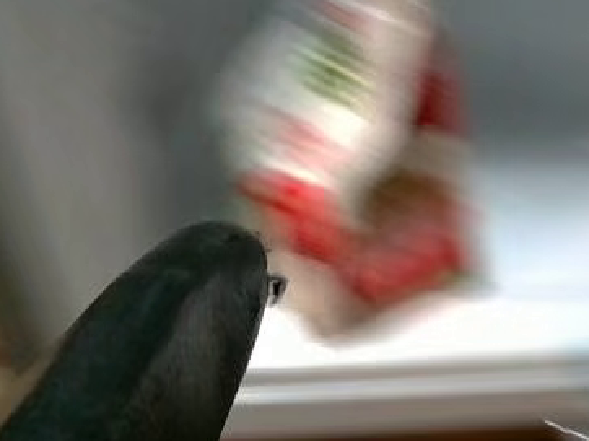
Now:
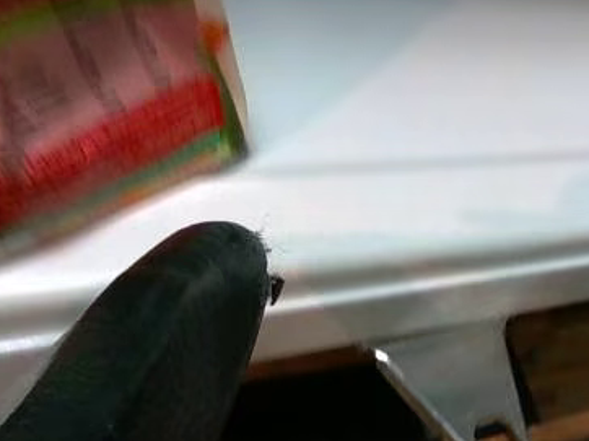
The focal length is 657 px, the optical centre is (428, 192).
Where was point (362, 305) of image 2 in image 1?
[546, 353]
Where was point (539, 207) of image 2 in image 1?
out of view
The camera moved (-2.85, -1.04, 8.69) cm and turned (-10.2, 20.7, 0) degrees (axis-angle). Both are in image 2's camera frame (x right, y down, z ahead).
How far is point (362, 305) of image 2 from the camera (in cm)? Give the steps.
Same point in image 1: (546, 353)
Lens distortion: small
Without the rotation = (546, 353) rotated by (10.2, -20.7, 0) degrees = (305, 232)
Parallax in y = 232 - 305 = -73 px
Pixels from centre = 232 - 192 = 40 px
Depth = (focal length * move down - pixels from centre * move ahead) / parallax = (657 * (-1.04) - 40 * 8.69) / (-73) = (-683.28 - 347.6) / (-73) = -1030.88 / (-73) = 14.1 cm
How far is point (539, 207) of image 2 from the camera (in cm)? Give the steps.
Same point in image 1: out of view, so can't triangulate
Depth ≈ 18.0 cm
